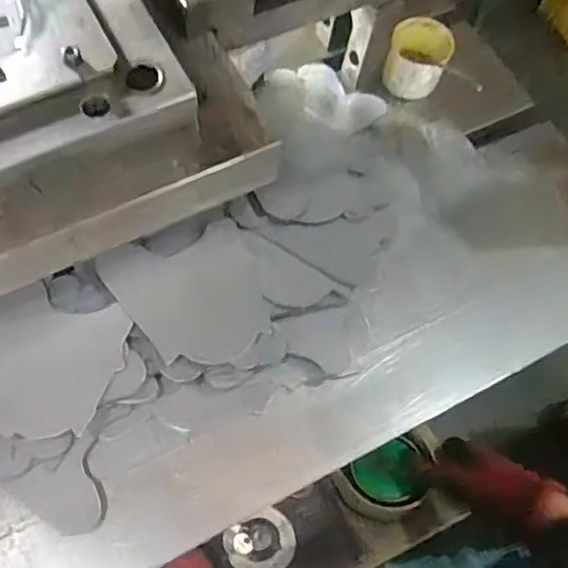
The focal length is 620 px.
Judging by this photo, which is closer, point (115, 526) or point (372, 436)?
point (115, 526)

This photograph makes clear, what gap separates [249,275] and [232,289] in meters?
0.020

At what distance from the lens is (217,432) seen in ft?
1.791

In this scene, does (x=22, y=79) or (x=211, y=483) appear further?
(x=211, y=483)

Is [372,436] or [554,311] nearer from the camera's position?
[372,436]

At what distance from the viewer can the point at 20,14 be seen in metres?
0.472

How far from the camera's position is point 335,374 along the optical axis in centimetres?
56.7

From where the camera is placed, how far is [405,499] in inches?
22.72

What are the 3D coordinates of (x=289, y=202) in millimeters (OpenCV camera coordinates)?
(3, -74, 598)

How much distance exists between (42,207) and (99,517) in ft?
0.858

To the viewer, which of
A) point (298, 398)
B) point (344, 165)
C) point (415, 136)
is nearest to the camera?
point (298, 398)

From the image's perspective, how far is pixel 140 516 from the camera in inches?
20.03

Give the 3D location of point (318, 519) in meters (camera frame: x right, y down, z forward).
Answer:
(0.034, 0.232, 0.590)

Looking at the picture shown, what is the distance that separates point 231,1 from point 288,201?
0.173m

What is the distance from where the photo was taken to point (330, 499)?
60.0cm

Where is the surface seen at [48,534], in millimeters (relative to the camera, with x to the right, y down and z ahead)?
(-198, 210, 477)

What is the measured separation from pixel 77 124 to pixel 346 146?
293mm

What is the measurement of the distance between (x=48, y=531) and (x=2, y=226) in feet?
0.831

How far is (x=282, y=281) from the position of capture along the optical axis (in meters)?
0.558

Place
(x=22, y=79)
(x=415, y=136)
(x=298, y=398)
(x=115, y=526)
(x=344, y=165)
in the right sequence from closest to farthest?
(x=22, y=79), (x=115, y=526), (x=298, y=398), (x=344, y=165), (x=415, y=136)

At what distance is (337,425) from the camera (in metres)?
0.569

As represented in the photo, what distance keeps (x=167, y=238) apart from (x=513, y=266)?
0.343 m

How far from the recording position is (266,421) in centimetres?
55.8
